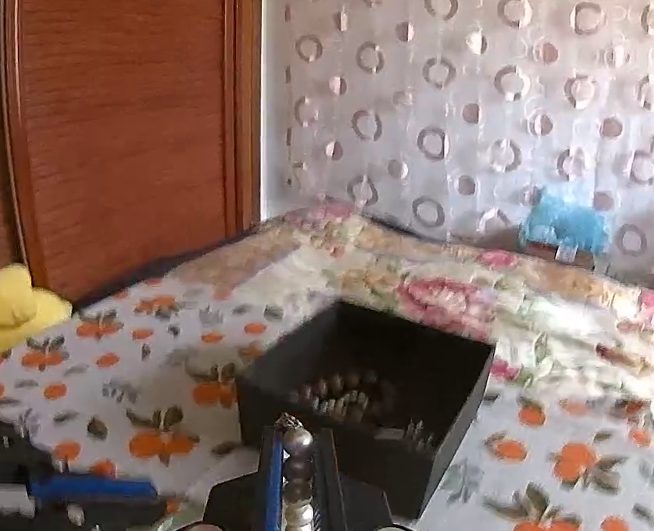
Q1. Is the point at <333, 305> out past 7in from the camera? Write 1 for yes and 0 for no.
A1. 1

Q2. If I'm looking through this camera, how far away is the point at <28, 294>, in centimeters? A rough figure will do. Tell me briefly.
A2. Relative to the camera, the point at <28, 294> sits at a depth of 64cm.

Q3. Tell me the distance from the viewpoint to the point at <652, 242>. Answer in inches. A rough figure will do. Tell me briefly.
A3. The point at <652, 242> sits 67in from the camera.

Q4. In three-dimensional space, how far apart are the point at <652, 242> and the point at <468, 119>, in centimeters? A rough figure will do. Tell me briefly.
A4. The estimated distance from the point at <468, 119> to the point at <652, 242> is 95cm.

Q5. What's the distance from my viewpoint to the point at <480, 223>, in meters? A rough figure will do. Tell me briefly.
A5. The z-distance from the camera to the point at <480, 223> is 2.10m.

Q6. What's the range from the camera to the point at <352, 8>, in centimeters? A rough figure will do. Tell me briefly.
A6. From the lens, the point at <352, 8> is about 201cm away.

